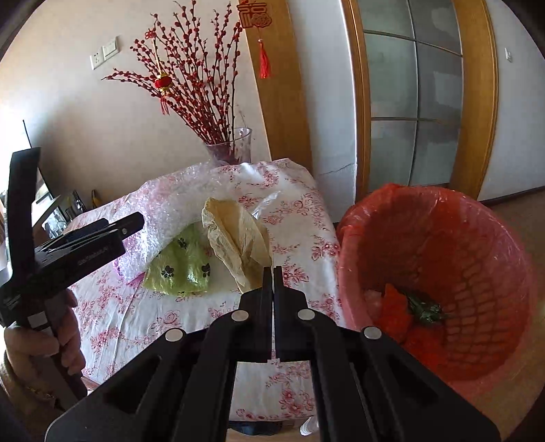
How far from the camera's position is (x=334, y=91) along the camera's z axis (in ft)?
2.151

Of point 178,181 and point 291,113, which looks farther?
point 291,113

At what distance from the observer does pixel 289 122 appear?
0.719m

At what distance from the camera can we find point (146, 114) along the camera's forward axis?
0.670 m

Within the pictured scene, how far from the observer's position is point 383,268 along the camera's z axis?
30.8 centimetres

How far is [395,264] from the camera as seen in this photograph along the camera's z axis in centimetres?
31.8

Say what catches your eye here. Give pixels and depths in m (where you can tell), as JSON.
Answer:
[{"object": "red bin", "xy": [480, 257]}, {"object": "crumpled yellow bag", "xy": [238, 237], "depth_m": 0.138}, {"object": "green paw-print bag", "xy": [180, 265], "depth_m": 0.225}]

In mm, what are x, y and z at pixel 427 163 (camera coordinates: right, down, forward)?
(1068, -397, 1138)

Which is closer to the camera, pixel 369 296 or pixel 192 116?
pixel 369 296

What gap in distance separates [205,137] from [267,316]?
52.3cm

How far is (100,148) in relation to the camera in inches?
28.69

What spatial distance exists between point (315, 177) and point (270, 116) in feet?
1.078

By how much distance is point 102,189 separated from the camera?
0.869 metres

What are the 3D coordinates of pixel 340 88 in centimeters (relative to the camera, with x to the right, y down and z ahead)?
(25.1, -48.9, 64.6)

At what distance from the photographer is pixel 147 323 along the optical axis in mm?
182

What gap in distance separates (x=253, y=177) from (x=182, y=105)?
10.80 inches

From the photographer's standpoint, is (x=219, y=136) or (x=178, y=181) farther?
(x=219, y=136)

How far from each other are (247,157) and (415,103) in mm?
1093
